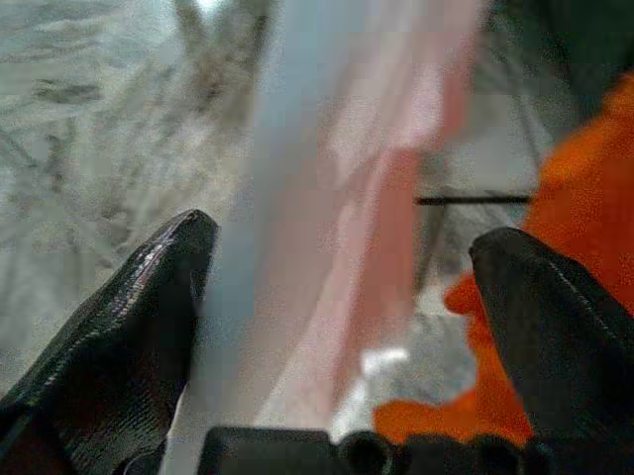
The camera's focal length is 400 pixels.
Distance between the spot at pixel [584, 320] and the spot at pixel [33, 220] please
Answer in millimetres. Roughly is fine. Tell me briefly. About 1093 mm apart.
Distance between the spot at pixel [92, 99] and the spot at pixel [225, 178] please
Answer in millimetres. Roughly is fine. Tell me briefly. About 459 mm apart.
Distance between the spot at pixel [52, 191] and the spot at pixel [194, 336] please
Answer in millimetres. Roughly is fine. Tell me briefly. About 1048 mm apart.
In this photo, does the spot at pixel [52, 191] lie less than 2000 mm from the point the shot was taken from? Write 1 for yes and 0 for no. 1
Estimate the camera's range to the spot at pixel [194, 336]. Answer in millimetres. Roughly is fine. Tell me briefly. Approximately 77 mm.
Compute the depth of the spot at pixel [111, 104] in camera coordinates. Answer in millimetres. Roughly is fine. Tell me briefly. 1040 mm, roughly.
The spot at pixel [225, 178] — depth in millimetres? Roughly is fine. Tell me briefly. It's roughly 925 mm from the lens.
Tell me the distance from the viewpoint to the spot at pixel [92, 99]. Answer in millimetres. Roughly is fine. Tell me briefly. Depth: 1050 mm.
